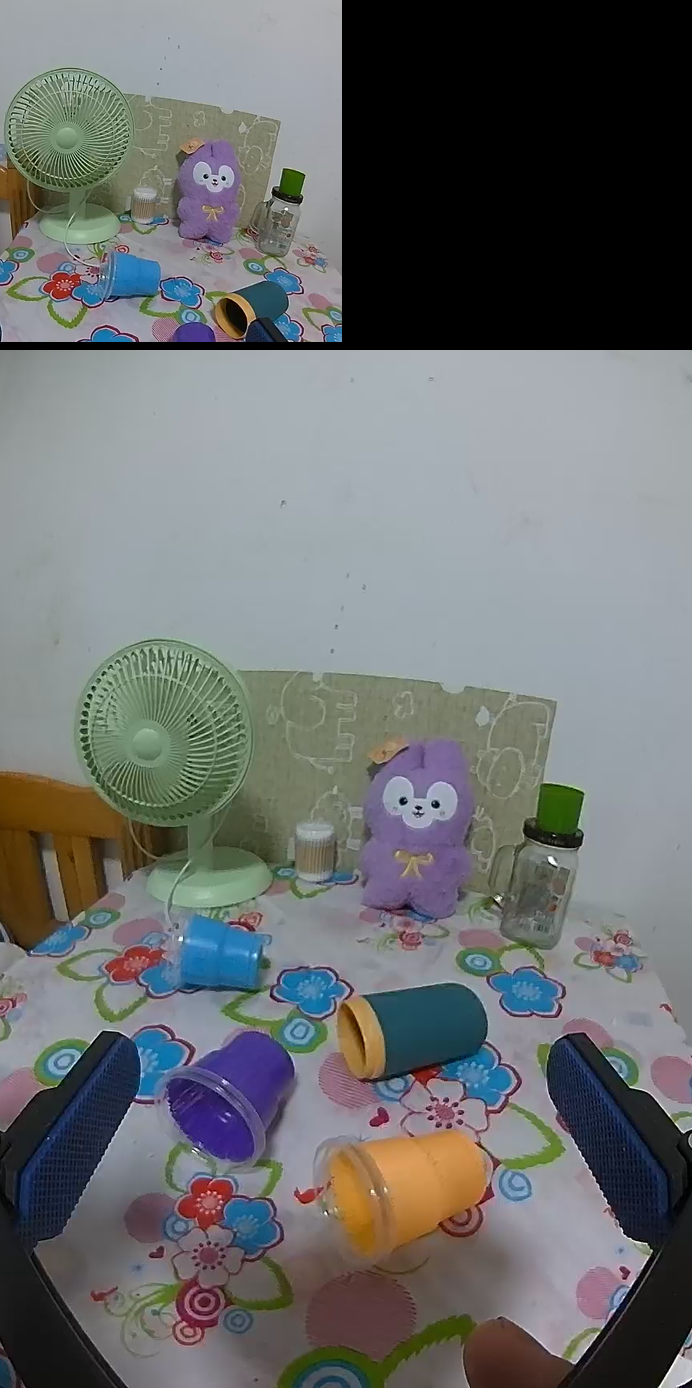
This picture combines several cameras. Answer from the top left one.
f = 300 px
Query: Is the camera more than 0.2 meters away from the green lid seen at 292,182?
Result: Yes
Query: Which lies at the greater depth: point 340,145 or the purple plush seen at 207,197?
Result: Point 340,145, I'd say.
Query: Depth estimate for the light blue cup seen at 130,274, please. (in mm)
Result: 388 millimeters.
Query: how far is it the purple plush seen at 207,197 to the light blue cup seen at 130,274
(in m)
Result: About 0.280 meters, straight-line.
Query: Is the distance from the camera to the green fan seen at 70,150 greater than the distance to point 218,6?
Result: No
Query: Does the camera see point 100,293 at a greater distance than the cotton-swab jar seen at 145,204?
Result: No
